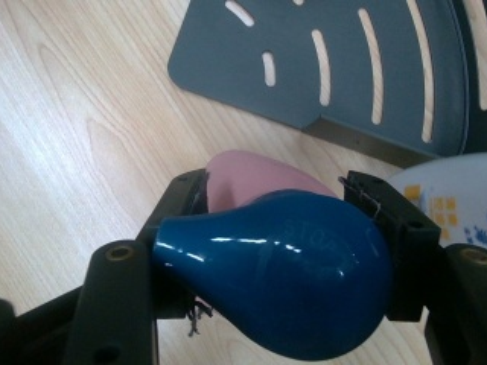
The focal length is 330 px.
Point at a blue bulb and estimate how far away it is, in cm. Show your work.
Location: (282, 259)
Endpoints: (225, 211), (374, 329)
Span in pixels = √((374 − 225)² + (329 − 211)²) = 190 px
True span ≈ 4.2 cm
Depth = focal length × true span ÷ span in pixels = 330 × 4.2 ÷ 190 = 7.3 cm
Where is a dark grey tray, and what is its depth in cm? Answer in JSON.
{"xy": [215, 67], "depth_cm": 22.7}
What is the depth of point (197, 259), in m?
0.071
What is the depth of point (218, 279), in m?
0.071
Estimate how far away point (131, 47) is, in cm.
22.4
